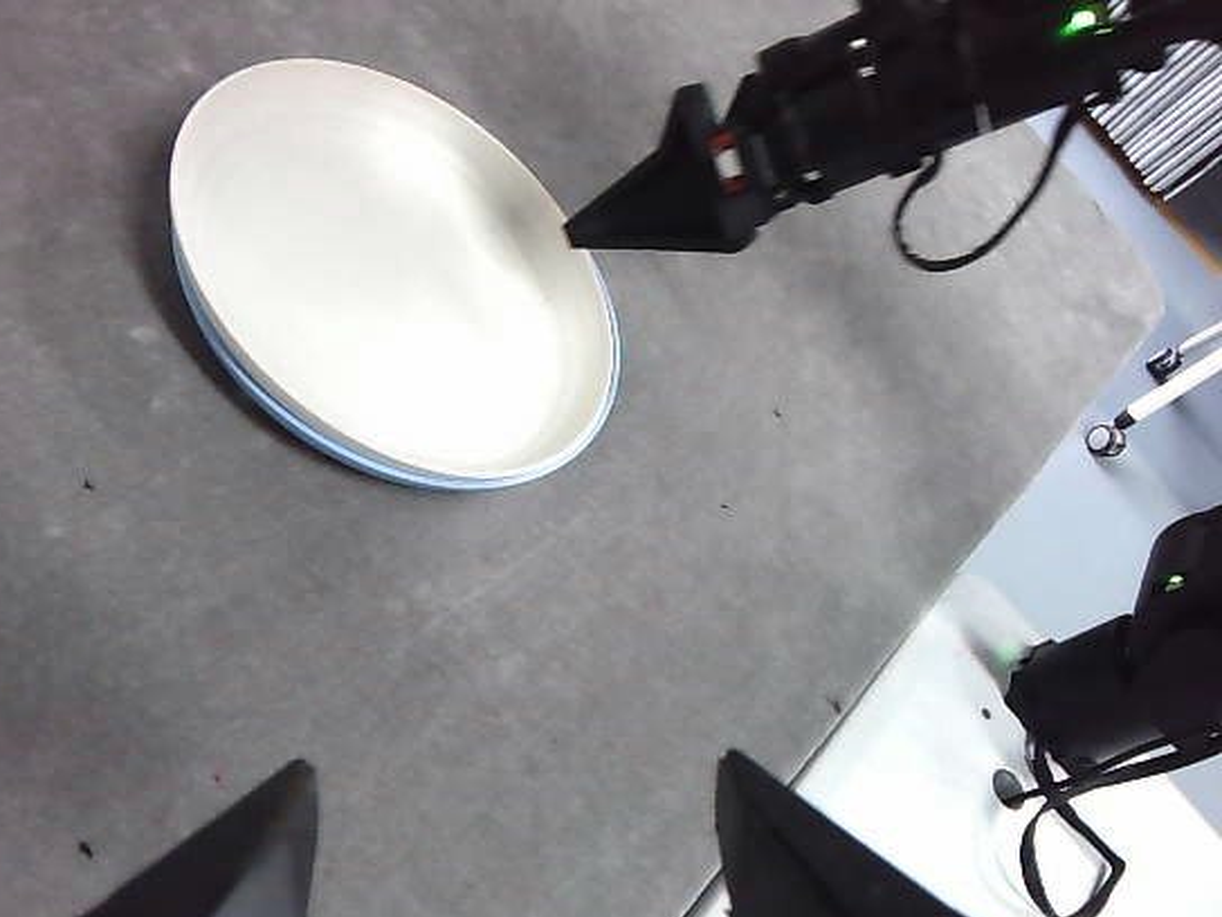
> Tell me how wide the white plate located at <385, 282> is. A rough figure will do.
About 0.21 m
